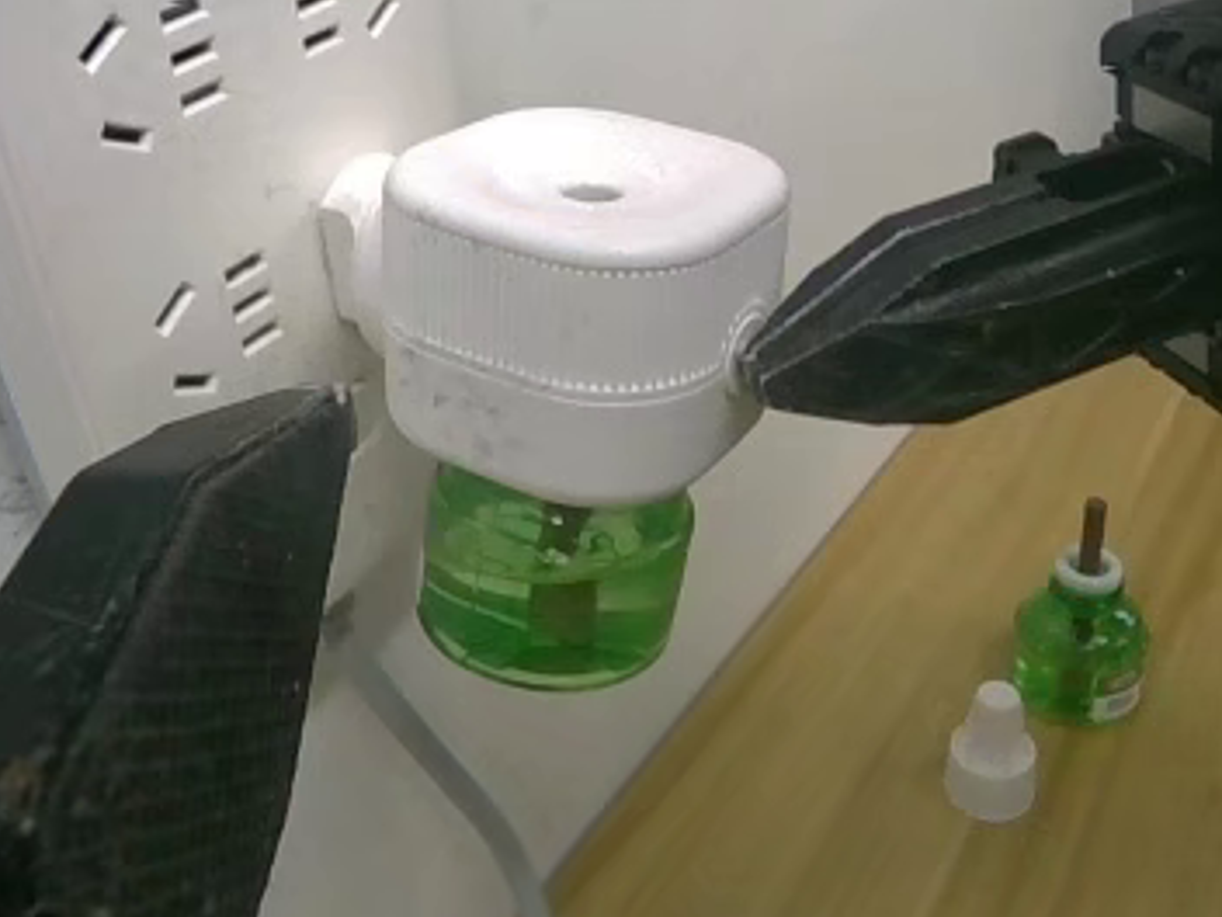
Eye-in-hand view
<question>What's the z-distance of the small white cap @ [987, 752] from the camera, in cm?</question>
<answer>38.6 centimetres.</answer>
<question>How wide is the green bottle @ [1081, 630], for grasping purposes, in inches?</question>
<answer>1.4 inches.</answer>
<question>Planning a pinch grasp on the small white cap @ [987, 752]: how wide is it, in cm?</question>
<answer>2.5 centimetres.</answer>
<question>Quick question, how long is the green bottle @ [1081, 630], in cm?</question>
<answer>5.6 centimetres.</answer>
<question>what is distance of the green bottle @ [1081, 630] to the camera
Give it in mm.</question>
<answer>427 millimetres.</answer>
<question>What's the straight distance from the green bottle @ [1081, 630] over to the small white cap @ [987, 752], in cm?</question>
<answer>6.0 centimetres.</answer>
